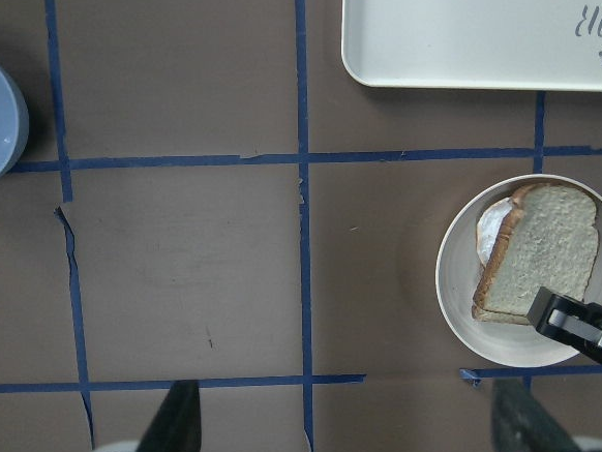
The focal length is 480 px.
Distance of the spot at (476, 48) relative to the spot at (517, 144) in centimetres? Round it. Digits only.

11

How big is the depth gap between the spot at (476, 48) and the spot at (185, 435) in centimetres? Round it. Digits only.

34

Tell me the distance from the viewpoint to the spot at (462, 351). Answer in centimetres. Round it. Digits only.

52

